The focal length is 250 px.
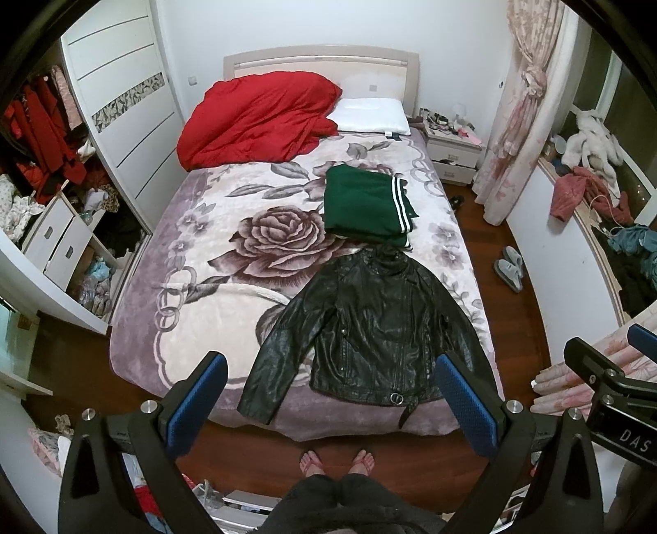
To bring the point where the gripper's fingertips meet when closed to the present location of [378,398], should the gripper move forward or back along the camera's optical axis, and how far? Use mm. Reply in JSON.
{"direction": "forward", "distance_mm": 493}

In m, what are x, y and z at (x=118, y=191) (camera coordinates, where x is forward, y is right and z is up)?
(1.158, -1.370, 0.570)

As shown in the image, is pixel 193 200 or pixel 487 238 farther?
pixel 487 238

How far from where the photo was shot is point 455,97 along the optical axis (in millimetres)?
1377

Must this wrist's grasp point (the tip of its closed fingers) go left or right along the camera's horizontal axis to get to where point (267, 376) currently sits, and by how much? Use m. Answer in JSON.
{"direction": "left", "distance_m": 0.169}

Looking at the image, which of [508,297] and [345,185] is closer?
[345,185]

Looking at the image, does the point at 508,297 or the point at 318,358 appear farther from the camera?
the point at 508,297

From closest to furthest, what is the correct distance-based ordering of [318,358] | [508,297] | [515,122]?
[318,358] < [515,122] < [508,297]

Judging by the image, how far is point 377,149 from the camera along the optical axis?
4.218 ft

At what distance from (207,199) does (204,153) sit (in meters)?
0.362

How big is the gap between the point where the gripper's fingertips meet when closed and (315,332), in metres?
0.590

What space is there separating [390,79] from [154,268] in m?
1.822

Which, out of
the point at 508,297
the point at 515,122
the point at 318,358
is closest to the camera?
the point at 318,358

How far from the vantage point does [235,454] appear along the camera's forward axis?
2.935 ft

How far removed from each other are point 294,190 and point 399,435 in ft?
3.866

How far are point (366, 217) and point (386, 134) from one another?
2.908 feet

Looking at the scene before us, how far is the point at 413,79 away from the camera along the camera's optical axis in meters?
1.293

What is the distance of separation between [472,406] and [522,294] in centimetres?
176.0

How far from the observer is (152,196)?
1461 millimetres

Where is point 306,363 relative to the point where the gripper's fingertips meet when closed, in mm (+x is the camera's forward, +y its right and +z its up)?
(546, -60, -200)

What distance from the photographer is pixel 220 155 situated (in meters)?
1.182

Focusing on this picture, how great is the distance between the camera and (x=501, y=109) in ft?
3.750

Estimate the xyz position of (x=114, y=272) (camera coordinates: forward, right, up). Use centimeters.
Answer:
(131.5, -151.1, 4.4)

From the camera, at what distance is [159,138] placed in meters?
1.344

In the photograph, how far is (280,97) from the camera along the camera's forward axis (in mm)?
1128

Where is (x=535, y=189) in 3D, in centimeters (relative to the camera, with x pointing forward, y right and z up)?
(113.3, 131.3, 56.9)

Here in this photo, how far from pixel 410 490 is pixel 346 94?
2.330 metres
